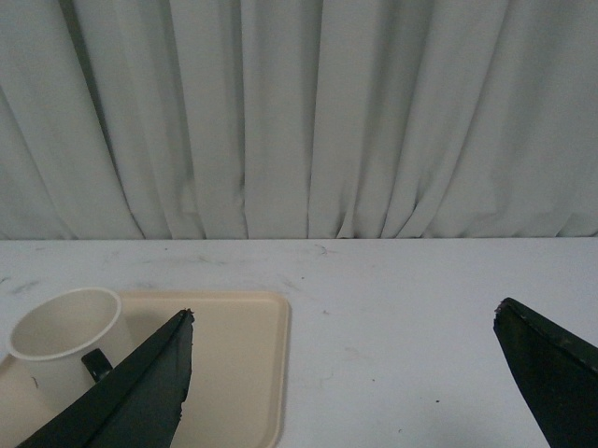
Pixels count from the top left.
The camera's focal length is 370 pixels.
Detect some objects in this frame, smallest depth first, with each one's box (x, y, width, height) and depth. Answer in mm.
1. white cup: [7, 287, 128, 125]; 344 mm
2. beige tray: [0, 291, 290, 157]; 367 mm
3. gray curtain: [0, 0, 598, 239]; 503 mm

